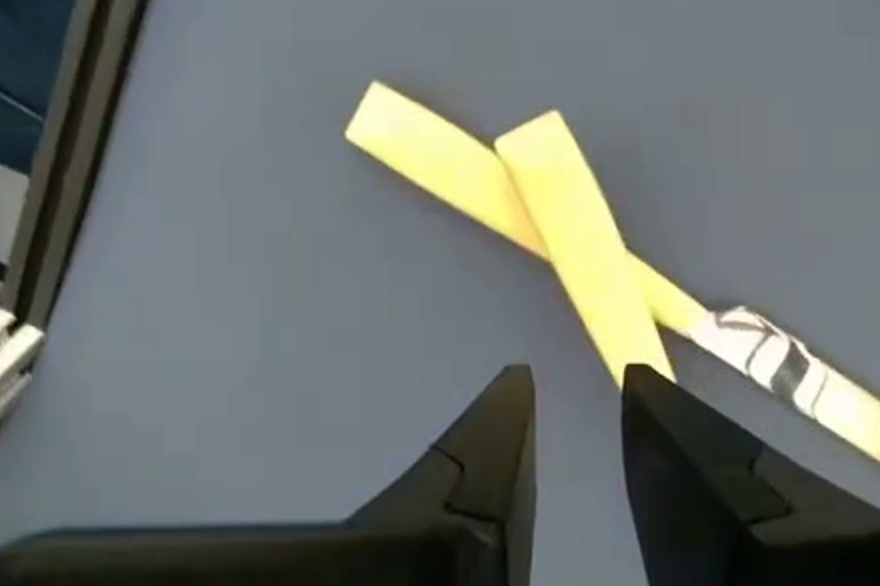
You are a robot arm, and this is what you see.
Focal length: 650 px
The planar move that aligns the end effector with the like pale yellow handle located at (541, 153) is 0 centimetres to the left and 3 centimetres up.
Measured along the approach axis, the fingertips are short of the like pale yellow handle located at (541, 153) by 7 centimetres.
